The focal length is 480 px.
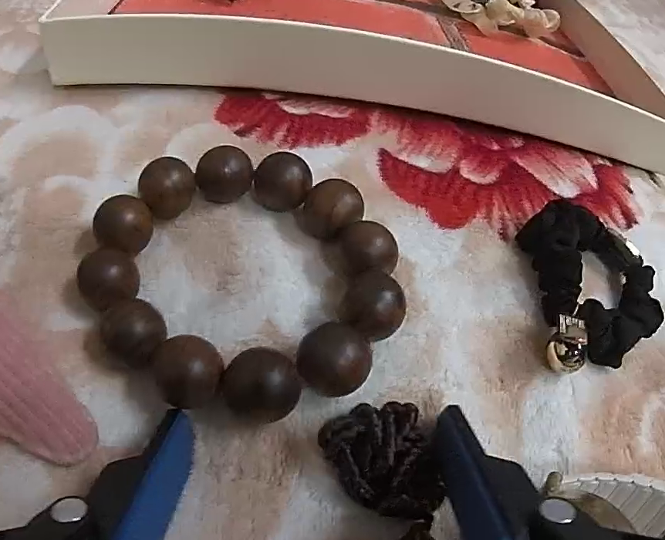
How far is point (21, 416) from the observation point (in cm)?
9.7

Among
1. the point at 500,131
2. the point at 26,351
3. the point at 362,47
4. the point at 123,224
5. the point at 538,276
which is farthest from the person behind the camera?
the point at 500,131

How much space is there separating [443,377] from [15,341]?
119mm

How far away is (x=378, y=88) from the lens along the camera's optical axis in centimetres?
19.3

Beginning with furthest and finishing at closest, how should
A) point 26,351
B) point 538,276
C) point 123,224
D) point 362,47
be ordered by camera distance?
1. point 362,47
2. point 538,276
3. point 123,224
4. point 26,351

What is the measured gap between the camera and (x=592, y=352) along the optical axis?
0.139 m

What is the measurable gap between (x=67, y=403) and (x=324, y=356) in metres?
0.068

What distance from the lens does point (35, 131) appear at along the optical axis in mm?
167

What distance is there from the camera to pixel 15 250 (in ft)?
0.439

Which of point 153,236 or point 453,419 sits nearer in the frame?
point 453,419

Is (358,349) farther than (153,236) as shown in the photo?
No

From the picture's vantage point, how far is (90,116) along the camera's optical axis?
176 millimetres

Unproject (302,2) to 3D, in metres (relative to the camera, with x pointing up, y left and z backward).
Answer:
(0.163, 0.016, -0.257)

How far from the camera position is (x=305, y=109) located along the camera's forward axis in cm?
19.7

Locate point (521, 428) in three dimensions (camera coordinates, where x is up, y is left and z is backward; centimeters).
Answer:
(-4.5, -5.5, -12.4)

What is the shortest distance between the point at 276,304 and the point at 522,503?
0.288ft

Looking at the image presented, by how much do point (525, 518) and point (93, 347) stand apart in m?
0.115

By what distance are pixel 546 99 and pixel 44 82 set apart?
0.234 m

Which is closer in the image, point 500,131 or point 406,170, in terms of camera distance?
point 406,170

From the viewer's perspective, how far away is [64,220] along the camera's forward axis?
5.66 inches

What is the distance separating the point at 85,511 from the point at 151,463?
0.062 feet

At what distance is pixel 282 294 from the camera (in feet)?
0.462

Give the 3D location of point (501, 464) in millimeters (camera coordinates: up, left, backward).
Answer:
(-40, -35, -89)
